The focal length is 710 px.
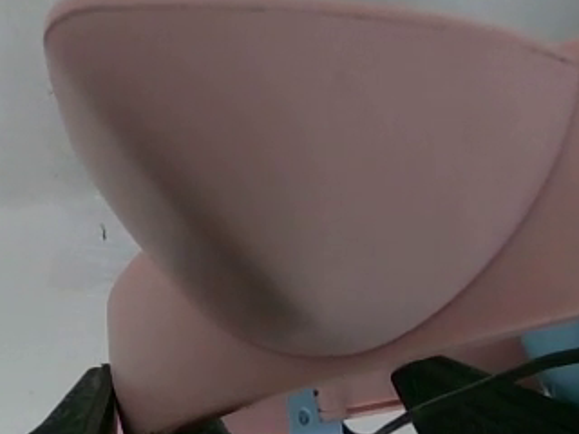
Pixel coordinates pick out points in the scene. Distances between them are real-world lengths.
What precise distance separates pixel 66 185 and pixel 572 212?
17.0 cm

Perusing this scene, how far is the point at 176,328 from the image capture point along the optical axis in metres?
0.111

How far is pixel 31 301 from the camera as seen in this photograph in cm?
24.2

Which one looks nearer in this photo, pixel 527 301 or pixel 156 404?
pixel 527 301

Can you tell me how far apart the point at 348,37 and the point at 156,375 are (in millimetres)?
63

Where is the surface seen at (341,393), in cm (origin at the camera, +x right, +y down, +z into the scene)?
(1.5, 5.3, 21.5)

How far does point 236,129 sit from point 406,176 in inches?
0.78

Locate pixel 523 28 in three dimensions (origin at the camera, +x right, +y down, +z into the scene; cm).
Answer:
(7.3, -5.9, 25.1)

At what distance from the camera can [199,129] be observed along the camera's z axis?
7.5 centimetres

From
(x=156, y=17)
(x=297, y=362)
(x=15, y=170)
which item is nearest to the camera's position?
(x=156, y=17)

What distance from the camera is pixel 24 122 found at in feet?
0.669

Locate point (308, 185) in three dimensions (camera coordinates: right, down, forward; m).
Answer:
(0.002, -0.003, 0.080)

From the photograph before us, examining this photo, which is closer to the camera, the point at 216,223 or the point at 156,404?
the point at 216,223

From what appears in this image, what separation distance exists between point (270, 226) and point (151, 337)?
0.045 meters

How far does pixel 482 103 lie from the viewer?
8.4 centimetres

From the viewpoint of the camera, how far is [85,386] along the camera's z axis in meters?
0.131

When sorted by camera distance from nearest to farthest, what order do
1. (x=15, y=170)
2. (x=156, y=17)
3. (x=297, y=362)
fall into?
(x=156, y=17), (x=297, y=362), (x=15, y=170)

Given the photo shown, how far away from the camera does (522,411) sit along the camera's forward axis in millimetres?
188

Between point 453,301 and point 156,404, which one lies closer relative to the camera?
point 453,301

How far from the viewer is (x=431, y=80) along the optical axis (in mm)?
82

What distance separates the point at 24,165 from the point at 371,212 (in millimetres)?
158

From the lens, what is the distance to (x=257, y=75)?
7.7 centimetres
